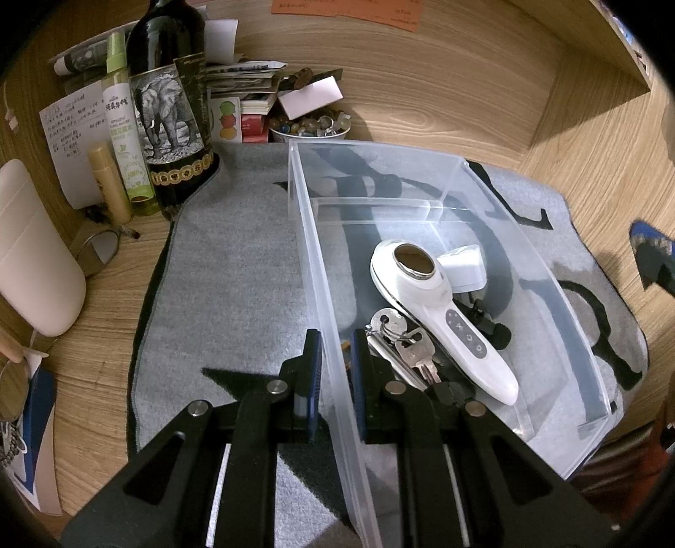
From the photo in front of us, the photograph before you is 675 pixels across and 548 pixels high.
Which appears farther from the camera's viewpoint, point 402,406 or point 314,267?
point 314,267

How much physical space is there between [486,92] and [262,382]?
518 mm

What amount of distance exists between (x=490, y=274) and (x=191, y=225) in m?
0.260

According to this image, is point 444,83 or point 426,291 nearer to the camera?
point 426,291

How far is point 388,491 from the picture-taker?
107 millimetres

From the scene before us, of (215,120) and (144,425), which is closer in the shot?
(144,425)

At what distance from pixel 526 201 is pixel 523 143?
18.3 cm

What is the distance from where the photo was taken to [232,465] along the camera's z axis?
0.150ft

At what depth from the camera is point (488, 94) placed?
0.317m

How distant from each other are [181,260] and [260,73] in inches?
7.75

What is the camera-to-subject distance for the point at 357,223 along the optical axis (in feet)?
0.781

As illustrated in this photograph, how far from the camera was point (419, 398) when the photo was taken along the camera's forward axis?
7.0cm

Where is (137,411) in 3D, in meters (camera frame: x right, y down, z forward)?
(-0.129, 0.089, 0.111)

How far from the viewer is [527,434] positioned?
0.129 metres

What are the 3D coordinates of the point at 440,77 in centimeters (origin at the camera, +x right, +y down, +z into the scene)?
(16.2, -31.0, 30.0)

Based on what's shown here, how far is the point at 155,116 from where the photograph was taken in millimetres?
136

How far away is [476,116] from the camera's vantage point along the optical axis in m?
0.354

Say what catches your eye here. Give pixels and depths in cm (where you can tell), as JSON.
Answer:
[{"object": "small white box", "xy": [464, 266], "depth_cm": 17.4}, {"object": "white cylinder", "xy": [34, 249]}, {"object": "dark wine bottle", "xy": [169, 106], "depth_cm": 13.6}, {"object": "gold tube", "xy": [111, 186]}, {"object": "grey mat", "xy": [236, 270], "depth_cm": 19.0}, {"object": "green spray bottle", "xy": [127, 127]}]
